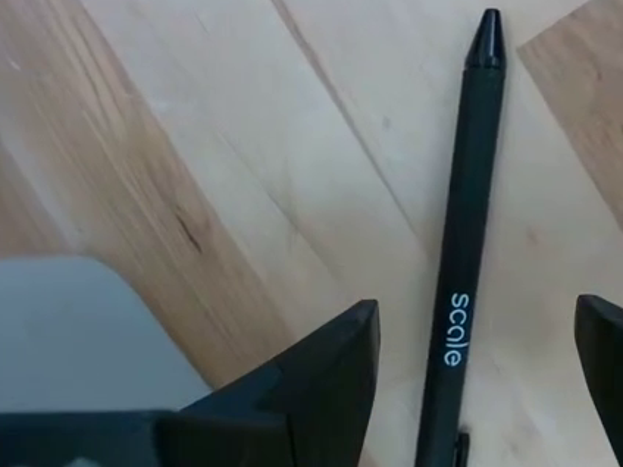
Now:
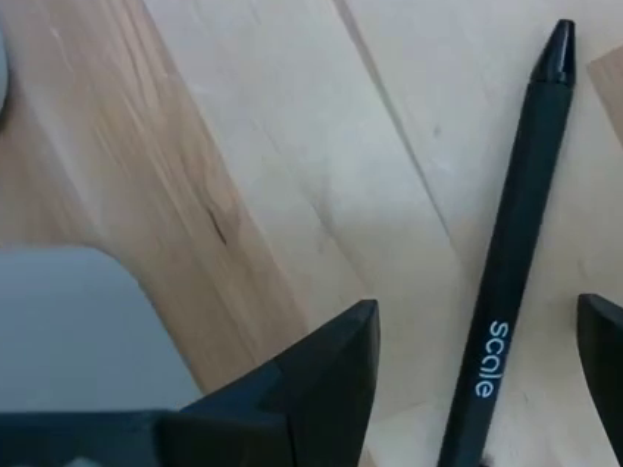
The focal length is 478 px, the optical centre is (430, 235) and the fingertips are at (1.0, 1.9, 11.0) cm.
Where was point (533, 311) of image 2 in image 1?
[491, 277]
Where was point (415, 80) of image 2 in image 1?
[360, 77]
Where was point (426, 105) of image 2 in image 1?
[374, 99]
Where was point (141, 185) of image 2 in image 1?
[112, 200]
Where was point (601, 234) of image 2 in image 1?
[546, 200]
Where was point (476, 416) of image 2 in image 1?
[448, 385]
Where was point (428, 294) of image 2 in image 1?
[393, 276]
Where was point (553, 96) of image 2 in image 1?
[487, 80]
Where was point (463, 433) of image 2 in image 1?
[438, 403]
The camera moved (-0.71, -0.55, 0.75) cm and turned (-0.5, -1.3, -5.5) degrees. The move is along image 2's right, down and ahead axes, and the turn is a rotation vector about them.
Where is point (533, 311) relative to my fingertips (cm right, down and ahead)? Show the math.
Match in image 1: (491, 277)
Lens distortion: small
Without the rotation = (491, 277) rotated by (0.5, 1.3, 5.5) degrees = (498, 279)
Disparity in x = 498 - 533 = -35 px
Pixels from centre = 498 - 430 = 68 px
Depth = (focal length * move right - pixels from centre * move ahead) / disparity = (478 * (-0.71) - 68 * 0.75) / (-35) = (-339.38 - 51) / (-35) = -390.38 / (-35) = 11.2 cm
Right of the camera = (x - centre x) * depth / focal length = (533 - 430) * 11.2 / 478 = 2.4 cm
Down from the camera = (y - centre y) * depth / focal length = (311 - 235) * 11.2 / 478 = 1.8 cm
From the fingertips = (right, down, depth) - fingertips = (2.4, 1.8, 11.2) - (1.0, 1.9, 11.0) = (1.4, -0.1, 0.2) cm
Between the fingers? yes
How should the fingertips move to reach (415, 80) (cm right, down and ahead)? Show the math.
Match in image 1: (360, 77)
Lens distortion: small
Without the rotation = (360, 77) rotated by (0.5, 1.3, 5.5) degrees = (386, 67)
Disparity in x = 386 - 415 = -29 px
Pixels from centre = 386 - 430 = -44 px
Depth = (focal length * move right - pixels from centre * move ahead) / disparity = (478 * (-0.71) - (-44) * 0.75) / (-29) = (-339.38 - (-33)) / (-29) = -306.38 / (-29) = 10.6 cm
Right of the camera = (x - centre x) * depth / focal length = (415 - 430) * 10.6 / 478 = -0.3 cm
Down from the camera = (y - centre y) * depth / focal length = (80 - 235) * 10.6 / 478 = -3.4 cm
From the fingertips = (right, down, depth) - fingertips = (-0.3, -3.4, 10.6) - (1.0, 1.9, 11.0) = (-1.3, -5.3, -0.4) cm
Between the fingers? no
